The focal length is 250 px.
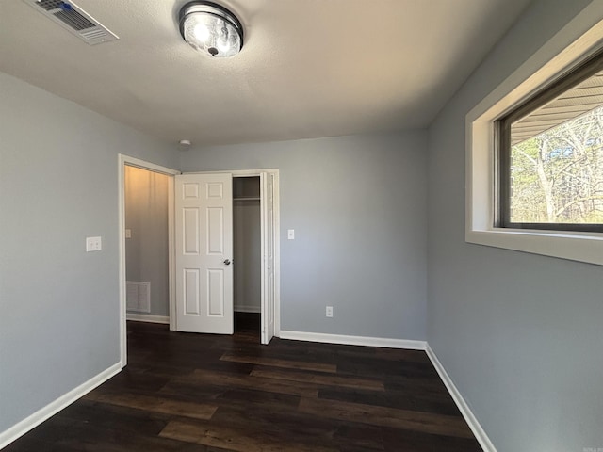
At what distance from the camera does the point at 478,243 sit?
1.60 m

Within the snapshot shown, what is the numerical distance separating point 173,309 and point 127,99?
2496mm

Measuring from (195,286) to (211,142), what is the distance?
1.85 meters

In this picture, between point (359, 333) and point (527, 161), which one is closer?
point (527, 161)

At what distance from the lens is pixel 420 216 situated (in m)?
2.74

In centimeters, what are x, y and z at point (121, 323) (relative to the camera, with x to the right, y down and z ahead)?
(-177, 96, 243)

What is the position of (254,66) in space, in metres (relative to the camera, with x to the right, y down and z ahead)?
(-0.30, -1.01, 1.58)

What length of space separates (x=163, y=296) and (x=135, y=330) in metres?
0.51

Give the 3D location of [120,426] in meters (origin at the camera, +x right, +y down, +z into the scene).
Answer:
(-1.26, 1.39, 1.72)

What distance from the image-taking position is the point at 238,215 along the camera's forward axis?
4.20m

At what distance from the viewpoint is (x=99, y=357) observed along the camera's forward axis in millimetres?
2219

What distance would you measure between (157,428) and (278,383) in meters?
0.91

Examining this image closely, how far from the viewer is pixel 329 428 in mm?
1687

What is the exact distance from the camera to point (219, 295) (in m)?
3.17

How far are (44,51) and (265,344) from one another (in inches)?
118

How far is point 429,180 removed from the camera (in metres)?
2.65

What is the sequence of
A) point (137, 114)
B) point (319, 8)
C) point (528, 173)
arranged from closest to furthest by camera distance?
1. point (319, 8)
2. point (528, 173)
3. point (137, 114)

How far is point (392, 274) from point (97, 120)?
3.28 meters

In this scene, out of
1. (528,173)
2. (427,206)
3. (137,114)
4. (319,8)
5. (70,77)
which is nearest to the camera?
(319,8)

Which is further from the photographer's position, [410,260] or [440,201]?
[410,260]

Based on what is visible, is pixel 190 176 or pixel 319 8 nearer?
pixel 319 8

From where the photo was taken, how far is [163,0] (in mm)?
1102

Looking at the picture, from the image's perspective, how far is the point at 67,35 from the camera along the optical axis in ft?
4.31
